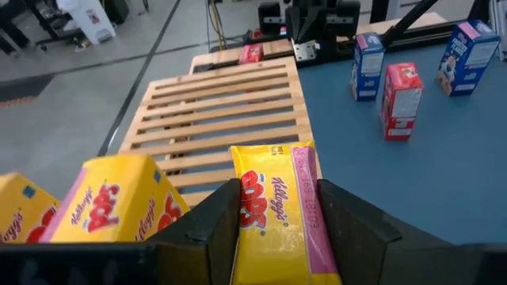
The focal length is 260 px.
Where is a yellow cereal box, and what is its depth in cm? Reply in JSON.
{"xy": [123, 202], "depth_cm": 12.4}
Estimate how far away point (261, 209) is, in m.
0.10
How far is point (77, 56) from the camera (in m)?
3.28
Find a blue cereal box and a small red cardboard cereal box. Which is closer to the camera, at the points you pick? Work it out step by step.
Blue cereal box: at (472, 44), depth ≈ 44.0 cm
Small red cardboard cereal box: at (404, 87), depth ≈ 38.9 cm
Depths: 38.9 < 44.0
Closer to the camera: small red cardboard cereal box
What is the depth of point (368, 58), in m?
0.48
